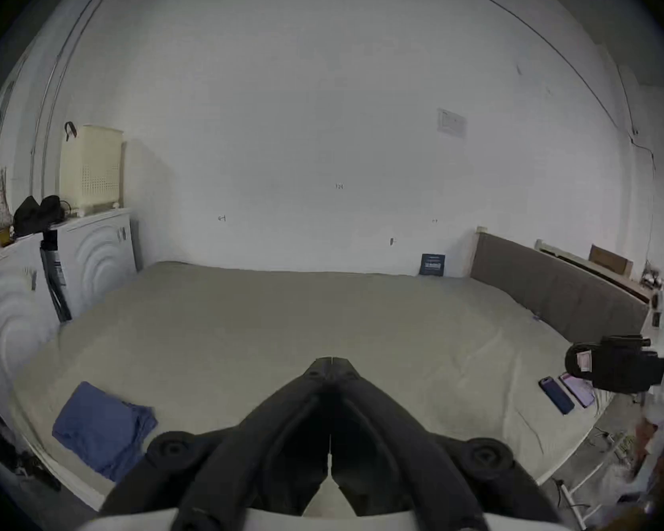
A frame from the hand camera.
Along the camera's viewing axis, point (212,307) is 74.2 centimetres out.
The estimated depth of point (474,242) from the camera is 131.4 centimetres.
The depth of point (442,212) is 126.2 centimetres.
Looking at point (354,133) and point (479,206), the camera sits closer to point (354,133).
